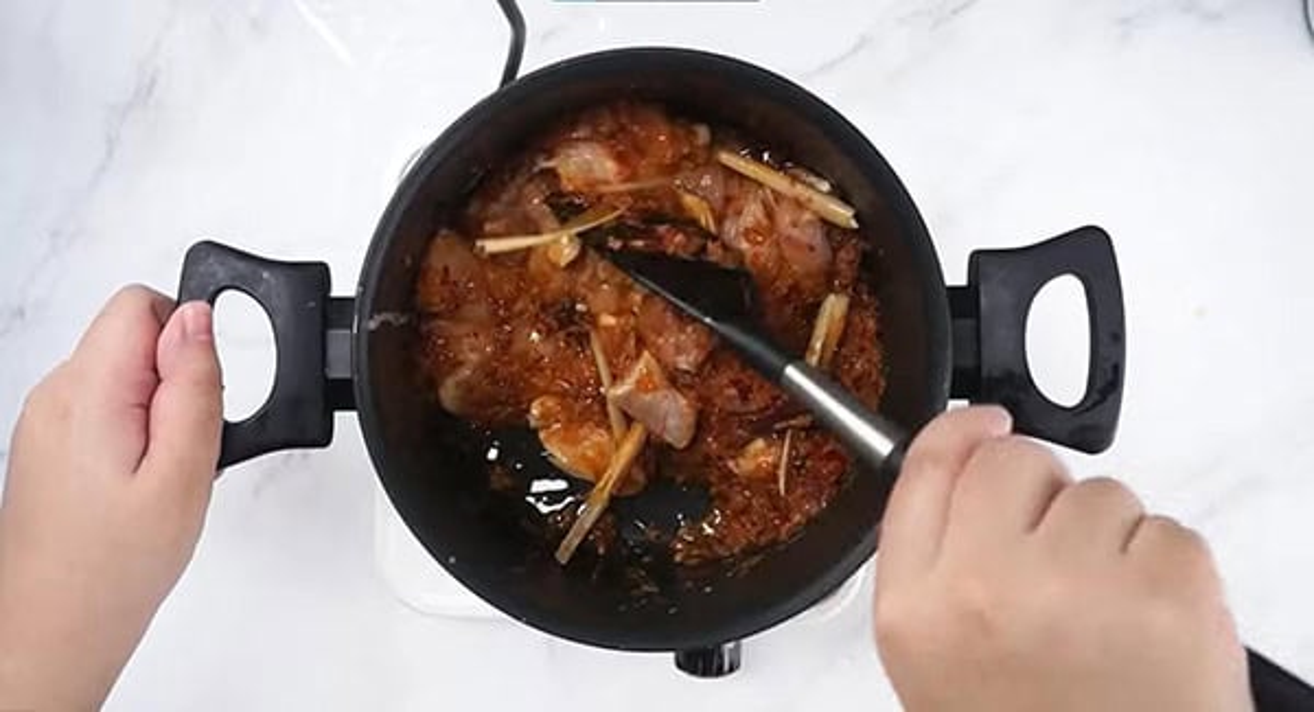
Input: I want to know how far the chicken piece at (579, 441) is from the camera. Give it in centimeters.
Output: 105.6 centimeters
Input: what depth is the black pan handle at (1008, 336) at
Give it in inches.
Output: 39.8 inches
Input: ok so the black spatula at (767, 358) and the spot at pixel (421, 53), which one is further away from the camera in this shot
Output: the spot at pixel (421, 53)
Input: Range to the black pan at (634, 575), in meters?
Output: 1.070 meters
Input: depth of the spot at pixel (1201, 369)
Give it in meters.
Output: 1.158 meters
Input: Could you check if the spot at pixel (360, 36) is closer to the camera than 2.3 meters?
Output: yes
